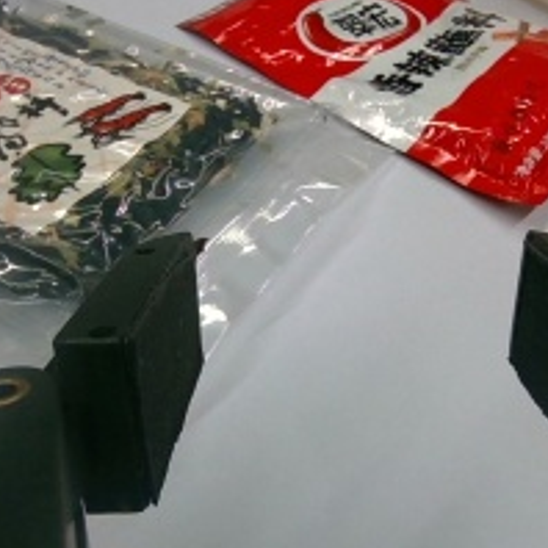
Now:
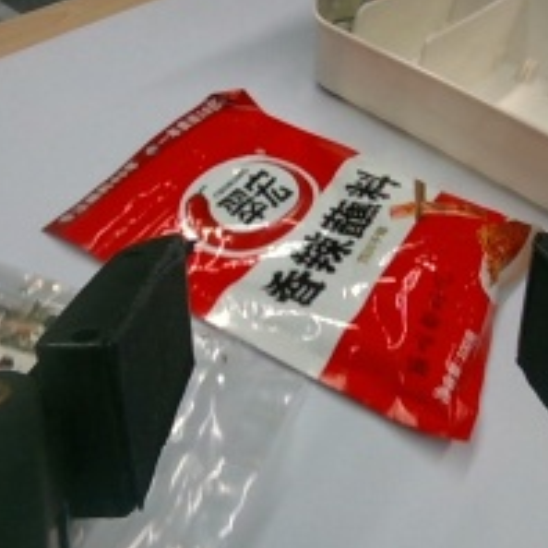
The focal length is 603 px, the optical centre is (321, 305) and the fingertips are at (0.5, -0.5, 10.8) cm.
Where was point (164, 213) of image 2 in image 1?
[284, 22]
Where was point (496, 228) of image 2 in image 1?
out of view
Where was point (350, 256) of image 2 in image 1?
[448, 66]
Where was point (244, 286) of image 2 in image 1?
[348, 80]
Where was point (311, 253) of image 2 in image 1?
[412, 63]
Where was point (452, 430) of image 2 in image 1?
[526, 200]
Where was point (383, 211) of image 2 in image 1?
[486, 35]
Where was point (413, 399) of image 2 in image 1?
[492, 175]
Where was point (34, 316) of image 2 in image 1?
[166, 71]
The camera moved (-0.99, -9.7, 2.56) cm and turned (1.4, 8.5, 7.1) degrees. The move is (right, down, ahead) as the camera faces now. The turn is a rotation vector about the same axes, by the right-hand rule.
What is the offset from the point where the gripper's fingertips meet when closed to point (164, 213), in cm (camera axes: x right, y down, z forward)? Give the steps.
In image 1: (284, 22)
Lens distortion: small
With the camera's turn undone = (284, 22) rotated by (-1.4, -8.5, -7.1) degrees = (159, 45)
Shift in y = 45 - 213 = -168 px
Pixels from centre = 45 - 305 = -260 px
Depth = (focal length × move down - pixels from centre × move ahead) / shift = (603 × (-9.7) - (-260) × 2.56) / (-168) = (-5849.1 - (-665.6)) / (-168) = -5183.5 / (-168) = 30.9 cm
Right of the camera = (x - centre x) × depth / focal length = (164 - 321) × 30.9 / 603 = -8.0 cm
Down from the camera = (y - centre y) × depth / focal length = (213 - 305) × 30.9 / 603 = -4.7 cm
Offset = (right, down, depth) - fingertips = (-8.0, -4.7, 30.9) - (0.5, -0.5, 10.8) = (-8.5, -4.2, 20.1) cm
Would closing now pinch that exact spot? no
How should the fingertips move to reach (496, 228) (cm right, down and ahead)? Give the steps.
In image 1: out of view, so can't triangulate
Estimated depth ≈ 30.9 cm
Right of the camera = (x - centre x) × depth / focal length = (496 - 321) × 30.9 / 603 = 9.0 cm
Down from the camera = (y - centre y) × depth / focal length = (228 - 305) × 30.9 / 603 = -3.9 cm
Offset = (right, down, depth) - fingertips = (9.0, -3.9, 30.9) - (0.5, -0.5, 10.8) = (8.5, -3.4, 20.1) cm
Would closing now pinch that exact spot? no
